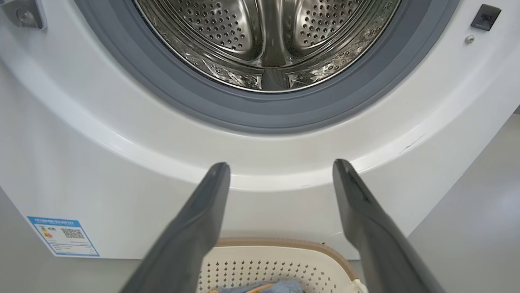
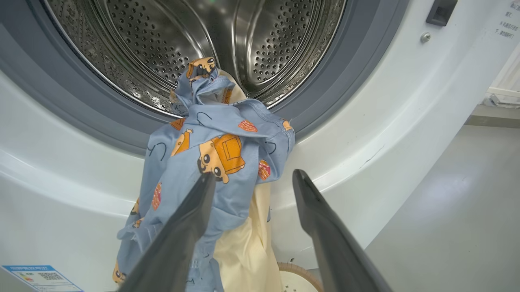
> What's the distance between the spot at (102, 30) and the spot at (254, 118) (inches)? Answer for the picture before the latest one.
My estimate is 6.0in.
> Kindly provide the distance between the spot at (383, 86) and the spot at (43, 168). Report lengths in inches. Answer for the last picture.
Best guess: 13.2in.
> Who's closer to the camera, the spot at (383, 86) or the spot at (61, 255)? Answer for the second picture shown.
Going with the spot at (383, 86).
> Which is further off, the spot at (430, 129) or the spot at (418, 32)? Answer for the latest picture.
Looks like the spot at (430, 129).
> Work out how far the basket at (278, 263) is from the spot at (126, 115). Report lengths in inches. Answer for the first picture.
I'd say 10.3in.
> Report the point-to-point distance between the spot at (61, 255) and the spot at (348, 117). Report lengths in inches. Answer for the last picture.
~15.7in
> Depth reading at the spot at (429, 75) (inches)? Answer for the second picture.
7.2in or so.
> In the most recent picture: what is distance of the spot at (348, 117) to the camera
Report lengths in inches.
Around 8.3in.
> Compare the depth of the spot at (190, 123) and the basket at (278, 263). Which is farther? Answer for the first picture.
The farther one is the basket at (278, 263).
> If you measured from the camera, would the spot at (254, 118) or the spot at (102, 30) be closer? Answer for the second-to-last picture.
That's the spot at (102, 30).
